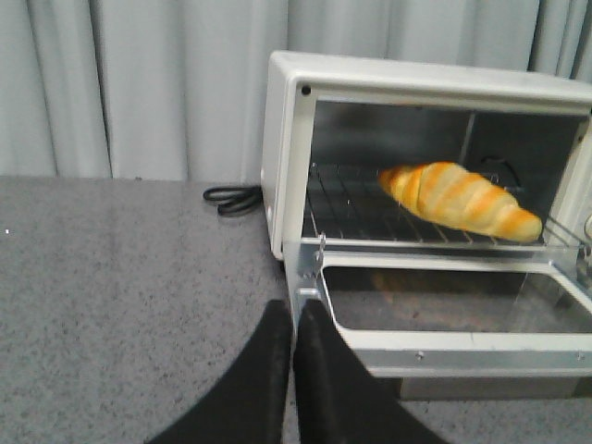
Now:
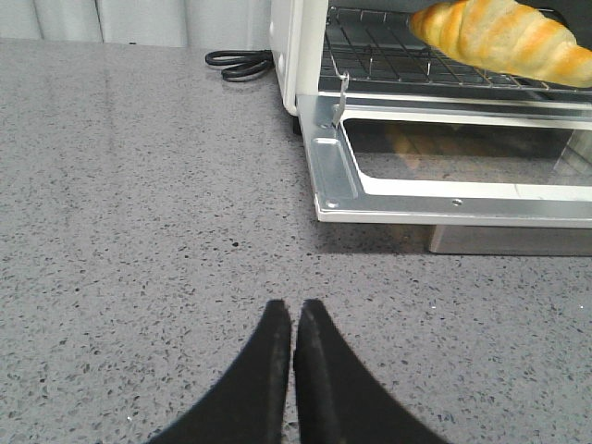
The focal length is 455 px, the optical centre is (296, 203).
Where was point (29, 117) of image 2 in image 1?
[44, 262]
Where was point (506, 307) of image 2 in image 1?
out of view
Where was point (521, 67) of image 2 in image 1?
[471, 224]
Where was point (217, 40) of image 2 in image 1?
[214, 172]
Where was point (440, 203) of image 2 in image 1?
[405, 356]
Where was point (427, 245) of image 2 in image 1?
[397, 392]
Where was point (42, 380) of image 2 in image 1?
out of view
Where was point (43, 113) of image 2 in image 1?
[57, 257]
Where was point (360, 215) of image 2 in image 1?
hidden
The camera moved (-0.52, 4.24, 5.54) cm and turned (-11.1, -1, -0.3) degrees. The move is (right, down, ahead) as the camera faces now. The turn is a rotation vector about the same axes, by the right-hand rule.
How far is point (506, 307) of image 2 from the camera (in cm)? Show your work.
Match in image 1: out of view, so can't triangulate
Estimated depth ≈ 25.3 cm
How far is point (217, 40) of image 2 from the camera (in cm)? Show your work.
Match in image 1: (214, 172)
Lens distortion: small
Without the rotation = (214, 172) rotated by (11.1, 1, 0.3) degrees = (220, 81)
Disparity in y = 81 - 40 = 41 px
Pixels from centre = 81 - 203 = -122 px
Depth = (focal length × move down - pixels from centre × move ahead) / disparity = (455 × 4.24 - (-122) × 5.54) / 41 = (1929.2 - (-675.88)) / 41 = 2605.08 / 41 = 63.5 cm
